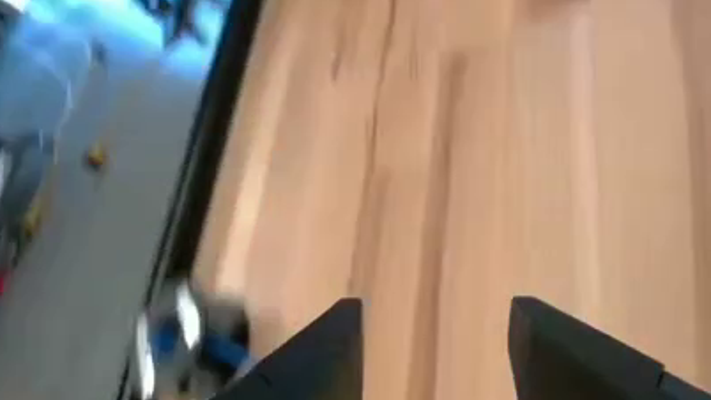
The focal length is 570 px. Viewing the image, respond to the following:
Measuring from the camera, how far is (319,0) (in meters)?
0.459

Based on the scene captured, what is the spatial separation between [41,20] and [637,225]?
15.932 ft

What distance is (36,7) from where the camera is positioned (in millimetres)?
4464

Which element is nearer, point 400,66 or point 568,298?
point 568,298

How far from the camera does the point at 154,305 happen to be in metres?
0.352

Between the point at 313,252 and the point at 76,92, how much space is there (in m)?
3.417

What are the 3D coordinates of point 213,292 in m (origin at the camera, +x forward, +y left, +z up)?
(0.379, 0.094, -0.062)

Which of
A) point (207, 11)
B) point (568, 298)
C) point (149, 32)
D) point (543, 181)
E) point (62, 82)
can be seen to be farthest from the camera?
point (62, 82)

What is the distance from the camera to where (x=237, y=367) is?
0.320m

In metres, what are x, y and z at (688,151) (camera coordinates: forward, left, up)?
(0.230, -0.137, 0.020)

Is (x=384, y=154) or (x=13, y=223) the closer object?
(x=384, y=154)

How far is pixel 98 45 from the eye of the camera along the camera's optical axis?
11.319 ft

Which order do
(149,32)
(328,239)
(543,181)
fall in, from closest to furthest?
1. (543,181)
2. (328,239)
3. (149,32)

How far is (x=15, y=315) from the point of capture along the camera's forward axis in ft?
8.398

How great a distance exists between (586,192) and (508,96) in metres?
0.075

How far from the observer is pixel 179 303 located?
336mm

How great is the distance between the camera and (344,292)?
0.309 metres

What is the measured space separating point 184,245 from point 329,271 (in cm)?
13.6

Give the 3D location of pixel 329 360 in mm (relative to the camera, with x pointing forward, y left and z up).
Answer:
(77, 3, -22)

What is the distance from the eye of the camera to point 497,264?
0.260 metres

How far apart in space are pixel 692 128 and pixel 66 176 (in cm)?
308.9

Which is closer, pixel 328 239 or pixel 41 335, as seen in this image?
pixel 328 239
